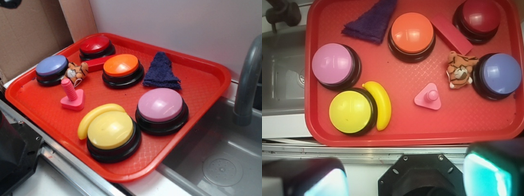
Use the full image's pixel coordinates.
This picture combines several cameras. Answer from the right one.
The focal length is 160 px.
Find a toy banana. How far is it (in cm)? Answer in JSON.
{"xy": [380, 103], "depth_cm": 27.1}
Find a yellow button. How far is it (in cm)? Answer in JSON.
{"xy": [351, 111], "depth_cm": 25.6}
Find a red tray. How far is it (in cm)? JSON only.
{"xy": [479, 122], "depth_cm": 29.4}
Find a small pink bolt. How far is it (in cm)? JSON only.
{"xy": [429, 98], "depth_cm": 23.8}
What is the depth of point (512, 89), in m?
0.267
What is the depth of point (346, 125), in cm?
25.8
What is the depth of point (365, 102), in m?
0.260
